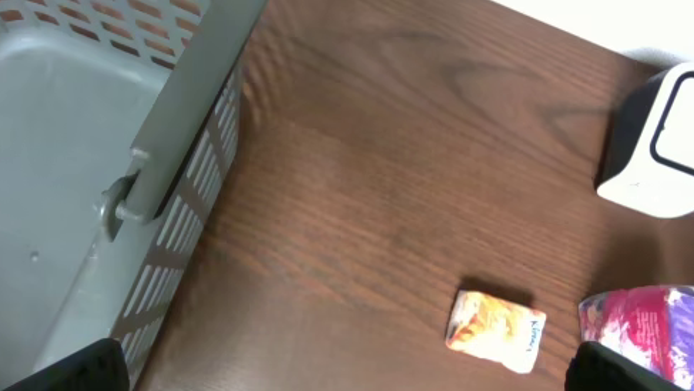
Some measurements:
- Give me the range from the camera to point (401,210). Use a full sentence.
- The scene depth at point (401,210) is 44.1 centimeters.
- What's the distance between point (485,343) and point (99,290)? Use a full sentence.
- The actual distance between point (485,343) and point (99,290) is close to 31.2 centimeters.
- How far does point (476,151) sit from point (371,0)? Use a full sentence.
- The distance separating point (371,0) and point (476,151) is roughly 19.2 centimeters.
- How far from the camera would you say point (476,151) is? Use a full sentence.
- The distance between the lens and point (476,151) is 46.4 centimeters.
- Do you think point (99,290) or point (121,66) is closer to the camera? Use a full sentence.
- In the depth comparison of point (99,290) and point (121,66), the closer one is point (99,290).
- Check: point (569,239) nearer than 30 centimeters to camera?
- nope
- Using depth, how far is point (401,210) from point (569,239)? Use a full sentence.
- The actual distance between point (401,210) and point (569,239) is close to 17.1 centimeters.
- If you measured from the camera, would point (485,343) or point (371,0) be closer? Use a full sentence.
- Of point (371,0) and point (485,343), the one nearer the lens is point (485,343).
